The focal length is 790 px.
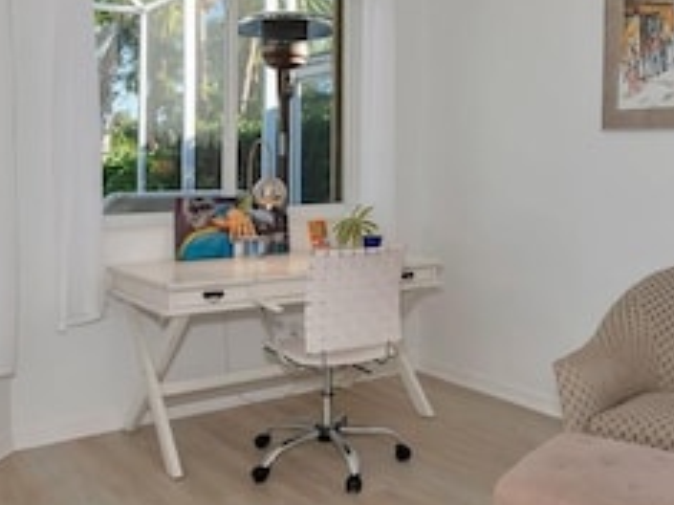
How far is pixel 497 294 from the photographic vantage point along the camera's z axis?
4.31m

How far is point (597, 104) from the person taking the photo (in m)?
3.67

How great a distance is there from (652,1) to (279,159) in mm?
2087

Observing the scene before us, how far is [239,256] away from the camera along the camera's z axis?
394 cm

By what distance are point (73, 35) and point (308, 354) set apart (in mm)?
1701

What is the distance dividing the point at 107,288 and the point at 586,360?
2125 millimetres

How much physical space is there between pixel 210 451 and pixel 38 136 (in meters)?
1.56

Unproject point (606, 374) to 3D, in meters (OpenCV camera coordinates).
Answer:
(0.92, 0.40, 2.74)

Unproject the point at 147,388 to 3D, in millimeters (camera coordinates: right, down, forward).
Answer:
(-815, 569, 3531)

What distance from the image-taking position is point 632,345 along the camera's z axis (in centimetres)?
295

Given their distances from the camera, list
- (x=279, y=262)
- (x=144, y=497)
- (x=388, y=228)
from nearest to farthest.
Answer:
(x=144, y=497)
(x=279, y=262)
(x=388, y=228)

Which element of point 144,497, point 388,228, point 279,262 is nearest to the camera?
point 144,497

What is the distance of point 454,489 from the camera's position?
10.5 feet

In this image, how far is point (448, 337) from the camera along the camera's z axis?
464cm

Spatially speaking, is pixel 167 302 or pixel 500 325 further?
pixel 500 325

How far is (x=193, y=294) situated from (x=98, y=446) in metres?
0.90

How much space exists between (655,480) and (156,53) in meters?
3.02

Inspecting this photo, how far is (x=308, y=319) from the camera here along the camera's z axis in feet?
10.5

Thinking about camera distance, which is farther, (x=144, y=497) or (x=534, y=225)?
(x=534, y=225)

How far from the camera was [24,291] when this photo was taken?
11.6 feet

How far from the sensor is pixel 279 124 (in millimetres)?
4360

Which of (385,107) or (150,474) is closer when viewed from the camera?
(150,474)

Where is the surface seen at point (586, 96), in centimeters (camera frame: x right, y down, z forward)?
(120, -76, 372)
